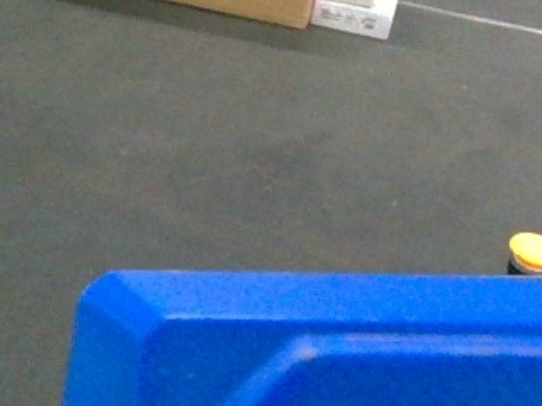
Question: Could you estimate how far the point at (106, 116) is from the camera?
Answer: Around 796 mm.

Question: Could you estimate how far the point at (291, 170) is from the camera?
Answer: Around 750 mm.

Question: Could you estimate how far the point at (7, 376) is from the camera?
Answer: Around 441 mm.

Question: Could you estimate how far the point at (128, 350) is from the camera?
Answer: Around 69 mm.

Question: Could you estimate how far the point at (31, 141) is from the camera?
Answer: Around 715 mm.

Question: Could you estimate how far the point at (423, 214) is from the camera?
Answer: Around 714 mm.

